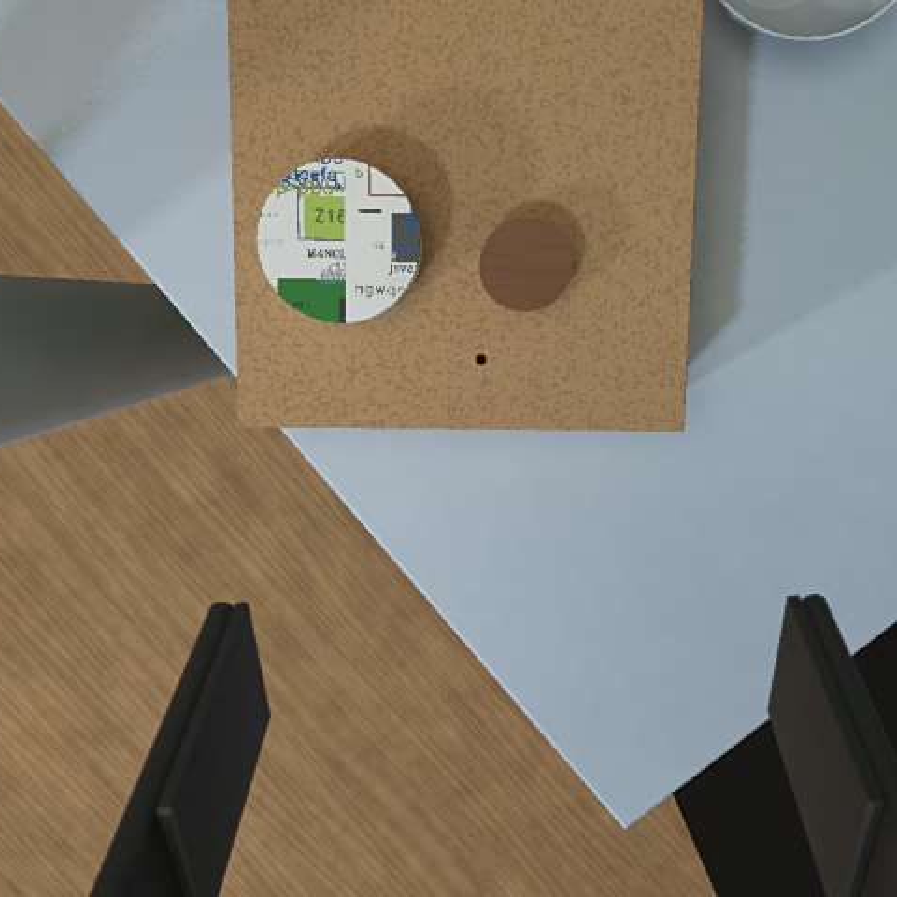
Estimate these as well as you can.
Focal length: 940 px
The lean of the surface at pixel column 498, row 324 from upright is 90°.
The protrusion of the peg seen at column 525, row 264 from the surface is 11 millimeters.
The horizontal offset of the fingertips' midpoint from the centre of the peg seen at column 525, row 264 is 57 millimeters.
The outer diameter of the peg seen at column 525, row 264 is 31 millimeters.
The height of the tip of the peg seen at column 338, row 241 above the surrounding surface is 21 millimeters.
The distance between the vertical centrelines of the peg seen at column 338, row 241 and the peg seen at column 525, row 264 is 60 millimeters.
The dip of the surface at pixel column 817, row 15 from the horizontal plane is 56°.
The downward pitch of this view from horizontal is 81°.
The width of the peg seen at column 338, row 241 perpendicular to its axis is 51 millimeters.
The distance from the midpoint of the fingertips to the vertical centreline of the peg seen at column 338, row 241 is 76 millimeters.
